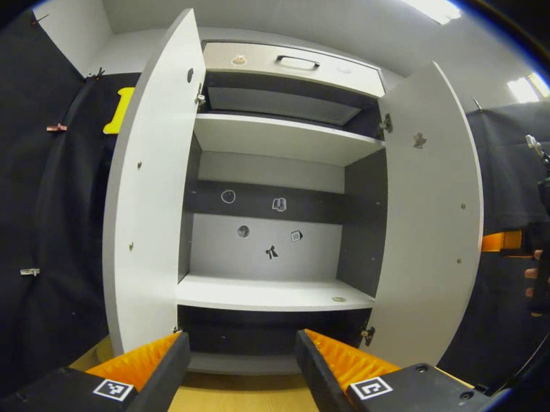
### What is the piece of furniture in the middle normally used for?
Storing things

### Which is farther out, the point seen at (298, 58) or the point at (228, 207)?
In this photo, of the point seen at (298, 58) and the point at (228, 207), the more distant one is the point at (228, 207).

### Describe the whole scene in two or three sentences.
A pale cabinet stands with both of its doors swung open, showing mostly empty shelves and a few stickers on the back panel. Two dark gripper fingers with orange parts and black-and-white markers reach in from the bottom of the view. Dark curtains hang on both sides, and there are bright lights overhead.

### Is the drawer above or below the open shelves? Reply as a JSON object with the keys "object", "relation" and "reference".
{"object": "drawer", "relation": "above", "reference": "open shelves"}

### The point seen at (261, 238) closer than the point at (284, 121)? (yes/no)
No.

